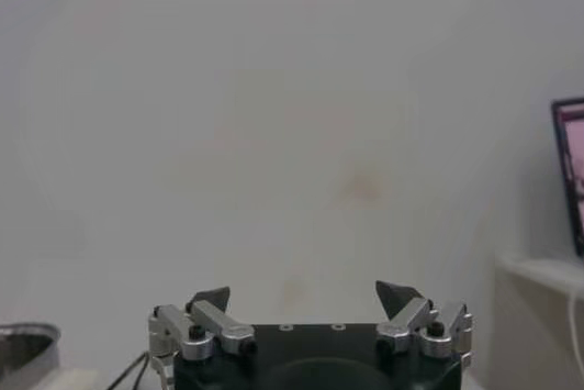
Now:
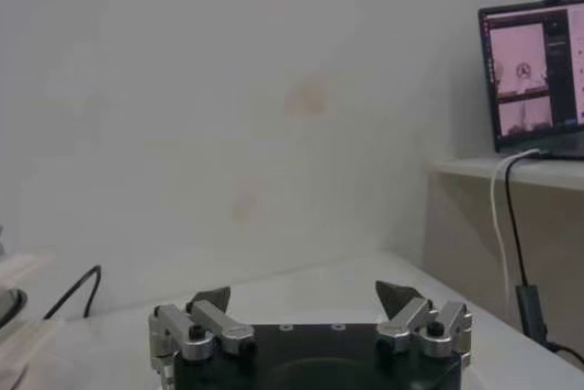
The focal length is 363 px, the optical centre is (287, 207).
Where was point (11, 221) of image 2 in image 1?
[78, 296]
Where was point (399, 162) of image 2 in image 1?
[461, 256]
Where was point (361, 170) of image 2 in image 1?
[418, 264]
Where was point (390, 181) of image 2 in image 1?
[450, 277]
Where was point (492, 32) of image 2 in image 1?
[568, 124]
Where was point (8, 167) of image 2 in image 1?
[81, 247]
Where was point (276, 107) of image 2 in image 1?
[329, 197]
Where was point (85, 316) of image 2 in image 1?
out of view
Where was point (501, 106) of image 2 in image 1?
[581, 204]
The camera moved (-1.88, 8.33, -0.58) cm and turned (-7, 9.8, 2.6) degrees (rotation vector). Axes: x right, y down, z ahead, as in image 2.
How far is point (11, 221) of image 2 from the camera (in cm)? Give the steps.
Match in image 1: (78, 296)
Lens distortion: small
Corrected for the turn = (78, 296) rotated by (7, -9.8, -2.6) degrees = (-4, 270)
Disparity in y = 270 - 221 = 49 px
Pixels from centre = 270 - 207 = 63 px
Depth = (focal length * move down - pixels from centre * move ahead) / disparity = (363 * 8.33 - 63 * (-0.58)) / 49 = (3023.79 - (-36.54)) / 49 = 3060.33 / 49 = 62.5 cm
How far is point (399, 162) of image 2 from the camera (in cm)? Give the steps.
Match in image 1: (461, 256)
Lens distortion: small
Corrected for the turn = (461, 256) rotated by (7, -9.8, -2.6) degrees = (390, 204)
Disparity in y = 204 - 162 = 42 px
Pixels from centre = 204 - 207 = -3 px
Depth = (focal length * move down - pixels from centre * move ahead) / disparity = (363 * 8.33 - (-3) * (-0.58)) / 42 = (3023.79 - 1.74) / 42 = 3022.05 / 42 = 72.0 cm
